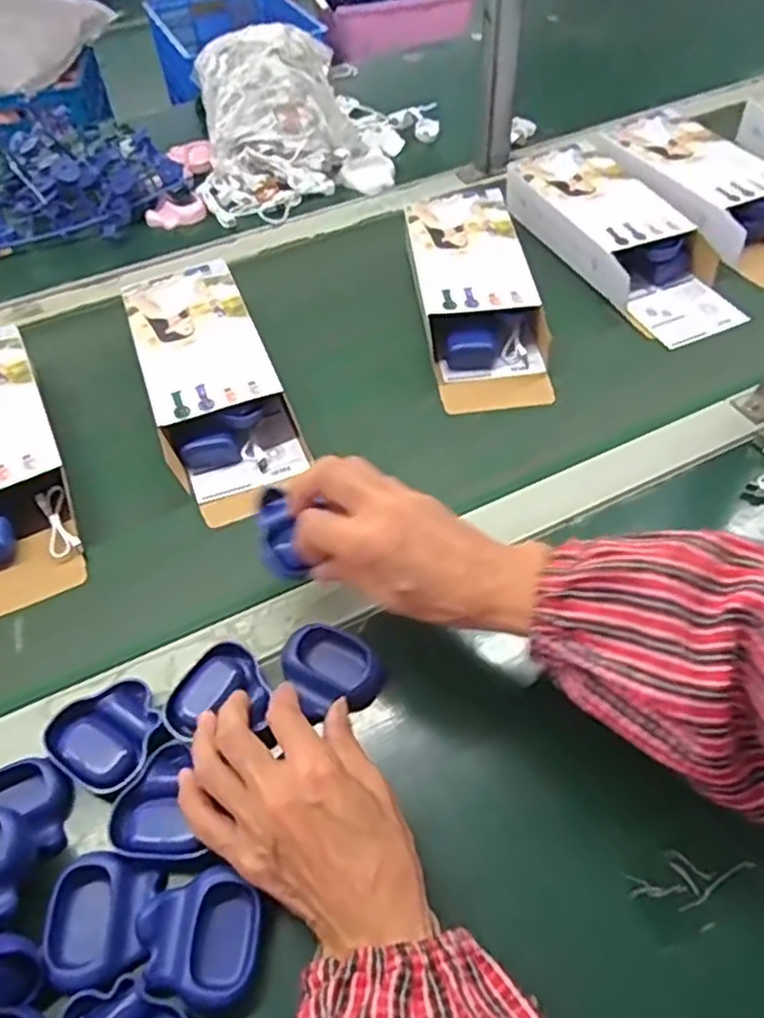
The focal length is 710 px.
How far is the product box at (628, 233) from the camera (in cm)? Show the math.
Opposite edges: (531, 157), (727, 331)
Real span ≈ 25.8 cm
Span in pixels = √((727 - 531)² + (331 - 157)²) = 262 px
Depth = focal length × real span / span in pixels = 710 × 25.8 / 262 = 69.9 cm
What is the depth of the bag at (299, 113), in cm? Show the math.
Opposite edges: (208, 139), (403, 140)
Real span ≈ 23.4 cm
Span in pixels = √((403 - 208)² + (140 - 139)²) = 195 px
Depth = focal length × real span / span in pixels = 710 × 23.4 / 195 = 85.2 cm
